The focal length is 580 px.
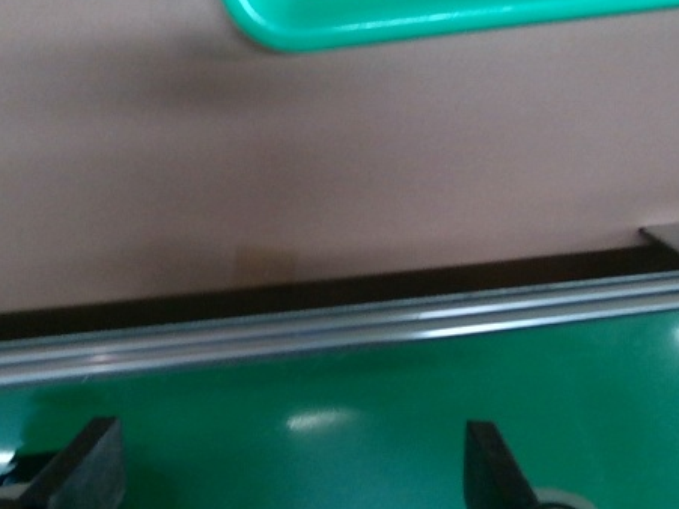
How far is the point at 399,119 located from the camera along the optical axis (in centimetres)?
25.7

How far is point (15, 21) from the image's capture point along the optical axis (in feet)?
0.746

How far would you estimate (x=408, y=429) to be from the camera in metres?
0.243

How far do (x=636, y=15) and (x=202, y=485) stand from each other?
10.69 inches

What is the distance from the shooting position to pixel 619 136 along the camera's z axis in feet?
0.878

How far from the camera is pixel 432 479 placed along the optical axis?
0.255 meters

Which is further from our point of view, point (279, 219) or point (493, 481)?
point (279, 219)

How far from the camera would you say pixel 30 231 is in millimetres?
265

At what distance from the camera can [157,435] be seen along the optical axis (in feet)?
0.764

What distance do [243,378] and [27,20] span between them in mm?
167

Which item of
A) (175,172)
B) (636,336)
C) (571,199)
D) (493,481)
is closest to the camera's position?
(493,481)

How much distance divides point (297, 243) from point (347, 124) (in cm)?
6.1

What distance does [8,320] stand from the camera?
28.3 cm

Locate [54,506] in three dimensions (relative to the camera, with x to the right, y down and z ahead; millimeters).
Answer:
(-56, 50, 116)

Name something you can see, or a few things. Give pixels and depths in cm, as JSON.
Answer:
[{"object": "belt", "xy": [380, 417], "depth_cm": 23.9}]

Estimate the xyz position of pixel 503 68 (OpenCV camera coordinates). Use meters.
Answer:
(0.072, -0.081, 0.251)

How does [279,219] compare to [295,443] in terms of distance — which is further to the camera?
[279,219]

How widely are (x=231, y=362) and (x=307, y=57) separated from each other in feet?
0.421
